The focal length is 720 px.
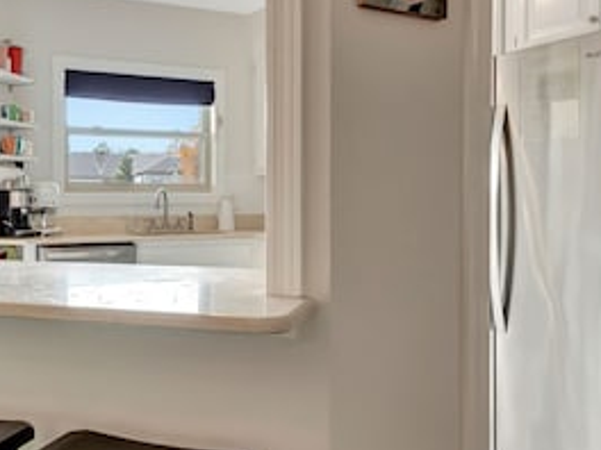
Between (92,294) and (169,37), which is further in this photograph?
(169,37)

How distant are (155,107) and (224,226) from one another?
1031 mm

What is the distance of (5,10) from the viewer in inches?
175

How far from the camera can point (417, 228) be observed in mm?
1781

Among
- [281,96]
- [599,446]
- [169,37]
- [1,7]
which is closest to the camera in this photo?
[281,96]

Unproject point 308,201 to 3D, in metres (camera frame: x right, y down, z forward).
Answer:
(0.01, -0.05, 1.63)

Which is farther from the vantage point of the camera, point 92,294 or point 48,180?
point 48,180

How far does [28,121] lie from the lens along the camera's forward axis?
4520 mm

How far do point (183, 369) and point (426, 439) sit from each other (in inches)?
24.2

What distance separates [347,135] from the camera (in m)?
1.66

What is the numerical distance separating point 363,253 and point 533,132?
59.0 inches

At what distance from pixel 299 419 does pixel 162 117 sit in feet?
13.2

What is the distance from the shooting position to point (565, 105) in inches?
110

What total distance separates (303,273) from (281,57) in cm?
49

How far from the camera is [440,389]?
183 centimetres

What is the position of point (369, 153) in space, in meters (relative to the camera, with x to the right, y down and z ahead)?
(0.15, -0.17, 1.69)

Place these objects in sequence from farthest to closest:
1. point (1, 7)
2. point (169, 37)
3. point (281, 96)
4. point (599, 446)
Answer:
1. point (169, 37)
2. point (1, 7)
3. point (599, 446)
4. point (281, 96)

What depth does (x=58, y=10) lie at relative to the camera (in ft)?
15.4

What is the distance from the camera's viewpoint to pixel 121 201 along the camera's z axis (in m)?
5.11

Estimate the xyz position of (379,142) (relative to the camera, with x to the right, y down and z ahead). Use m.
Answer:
(0.17, -0.19, 1.70)

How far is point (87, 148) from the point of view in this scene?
4992mm

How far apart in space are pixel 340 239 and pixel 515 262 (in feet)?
5.03
